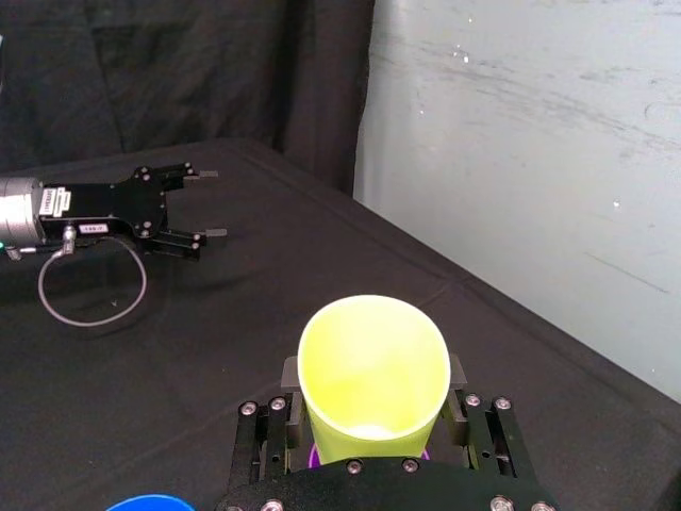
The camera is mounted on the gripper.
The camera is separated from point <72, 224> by 347 mm.
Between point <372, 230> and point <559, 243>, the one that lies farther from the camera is point <559, 243>.
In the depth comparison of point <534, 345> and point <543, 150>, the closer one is point <534, 345>.
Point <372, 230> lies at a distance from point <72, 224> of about 350 mm.
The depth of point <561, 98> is 609 mm.
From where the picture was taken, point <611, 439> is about 328 mm away.
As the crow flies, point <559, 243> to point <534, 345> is 335 mm.
